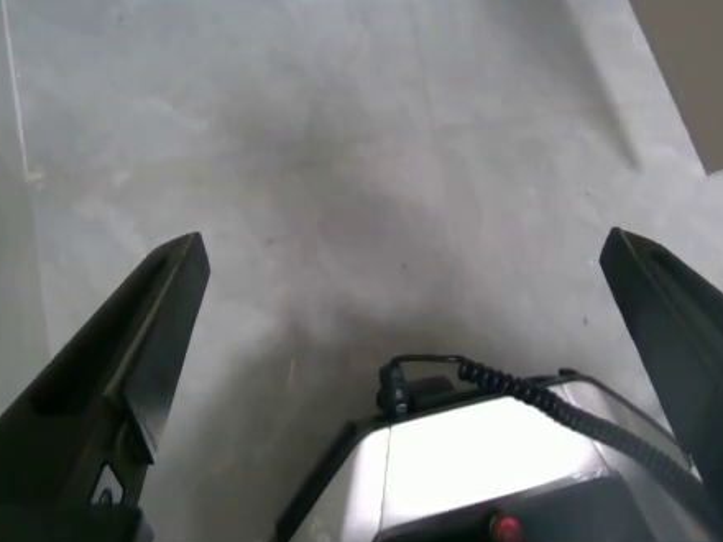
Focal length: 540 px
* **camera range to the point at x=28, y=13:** 702 mm.
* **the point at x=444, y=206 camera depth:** 768 mm.
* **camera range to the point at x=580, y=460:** 498 mm.
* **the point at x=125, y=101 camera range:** 714 mm.
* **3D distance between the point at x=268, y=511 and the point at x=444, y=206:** 473 mm.
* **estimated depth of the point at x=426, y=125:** 779 mm.
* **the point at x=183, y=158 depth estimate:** 718 mm.
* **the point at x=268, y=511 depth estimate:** 681 mm.
